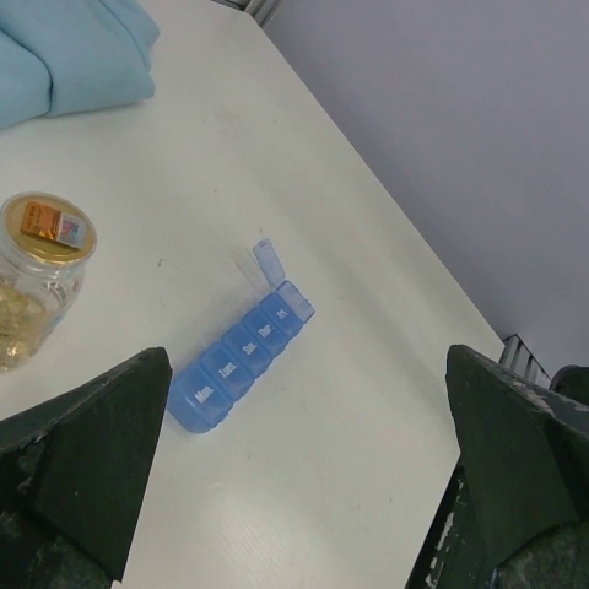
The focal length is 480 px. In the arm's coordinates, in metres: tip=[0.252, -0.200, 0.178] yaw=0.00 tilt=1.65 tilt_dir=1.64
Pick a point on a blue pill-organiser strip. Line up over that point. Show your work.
Blue pill-organiser strip: at (203, 393)
Spot straight below the gripper: (100, 518)
Offset right in the picture ≈ 0.032 m
Offset up in the picture ≈ 0.078 m
Picture right, in the arm's axes = (cos(yaw), sin(yaw)) = (cos(0.00), sin(0.00)) = (1.000, 0.000)
Picture up, in the arm's axes = (-sin(yaw), cos(yaw)) = (0.000, 1.000)
Move = offset right * picture right + offset up * picture up = 0.032 * (1.000, 0.000) + 0.078 * (0.000, 1.000) = (0.032, 0.078) m
Goal = tip + move = (0.252, -0.200) + (0.032, 0.078) = (0.284, -0.122) m
Length of the move = sqrt(0.032^2 + 0.078^2) = 0.084 m
Lined up already (within 0.02 m)? 0.084 >= 0.02, so no
